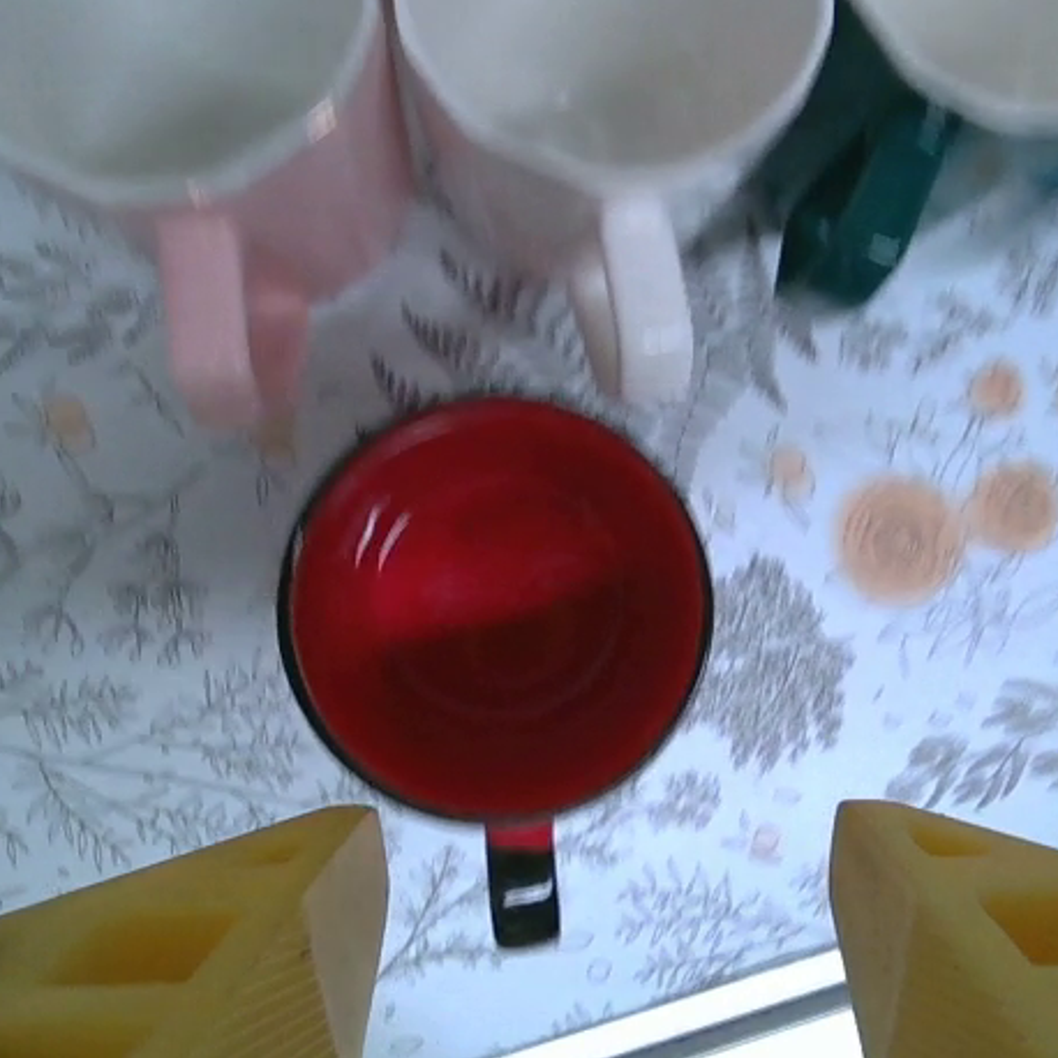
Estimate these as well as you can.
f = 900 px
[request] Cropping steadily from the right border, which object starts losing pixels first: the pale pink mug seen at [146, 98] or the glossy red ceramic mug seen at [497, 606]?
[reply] the glossy red ceramic mug
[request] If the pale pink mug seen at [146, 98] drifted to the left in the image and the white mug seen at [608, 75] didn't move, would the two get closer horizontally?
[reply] no
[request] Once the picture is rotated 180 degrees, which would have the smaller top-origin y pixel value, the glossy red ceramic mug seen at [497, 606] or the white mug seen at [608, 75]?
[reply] the glossy red ceramic mug
